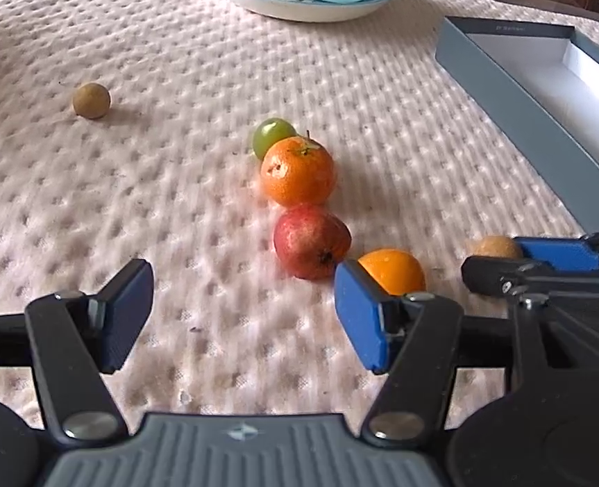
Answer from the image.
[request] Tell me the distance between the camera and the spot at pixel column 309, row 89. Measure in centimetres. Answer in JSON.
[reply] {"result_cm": 36.6}
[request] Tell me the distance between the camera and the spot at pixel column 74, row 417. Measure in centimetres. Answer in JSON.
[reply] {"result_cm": 6.3}
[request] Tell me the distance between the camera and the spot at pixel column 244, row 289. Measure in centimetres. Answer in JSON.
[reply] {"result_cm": 23.7}
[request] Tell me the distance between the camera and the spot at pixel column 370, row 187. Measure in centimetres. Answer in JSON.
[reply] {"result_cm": 29.8}
